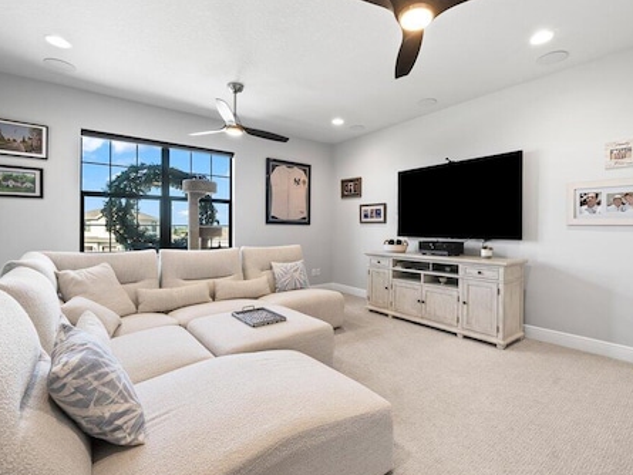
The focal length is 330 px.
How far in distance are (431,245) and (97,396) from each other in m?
3.52

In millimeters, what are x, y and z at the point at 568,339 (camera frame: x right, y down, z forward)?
(2418, 969, 3047)

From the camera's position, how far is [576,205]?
2.96 meters

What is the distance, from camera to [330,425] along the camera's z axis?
4.25 feet

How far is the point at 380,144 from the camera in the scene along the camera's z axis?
16.6 feet

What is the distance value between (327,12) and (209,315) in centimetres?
253

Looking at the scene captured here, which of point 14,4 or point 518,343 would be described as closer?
point 14,4

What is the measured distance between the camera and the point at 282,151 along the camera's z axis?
5442 millimetres

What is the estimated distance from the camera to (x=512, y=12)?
219cm

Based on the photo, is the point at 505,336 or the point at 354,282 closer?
the point at 505,336

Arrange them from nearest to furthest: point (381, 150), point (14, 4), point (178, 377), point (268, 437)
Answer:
point (268, 437)
point (178, 377)
point (14, 4)
point (381, 150)

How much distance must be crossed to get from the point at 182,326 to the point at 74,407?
1.72 metres

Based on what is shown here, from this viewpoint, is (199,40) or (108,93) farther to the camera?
(108,93)

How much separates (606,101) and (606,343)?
2144 mm

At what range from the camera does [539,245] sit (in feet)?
10.7

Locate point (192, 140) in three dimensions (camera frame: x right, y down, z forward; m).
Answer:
(-1.69, -1.35, 4.61)

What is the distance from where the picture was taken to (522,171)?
3.33 m

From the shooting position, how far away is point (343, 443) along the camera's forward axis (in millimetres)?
1326

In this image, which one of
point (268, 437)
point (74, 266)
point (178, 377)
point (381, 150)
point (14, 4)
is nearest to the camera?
point (268, 437)

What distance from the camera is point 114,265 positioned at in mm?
3135

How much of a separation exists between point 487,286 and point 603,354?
43.0 inches

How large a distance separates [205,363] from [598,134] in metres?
3.66

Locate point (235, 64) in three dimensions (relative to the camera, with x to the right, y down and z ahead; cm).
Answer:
(-75, -163, 311)
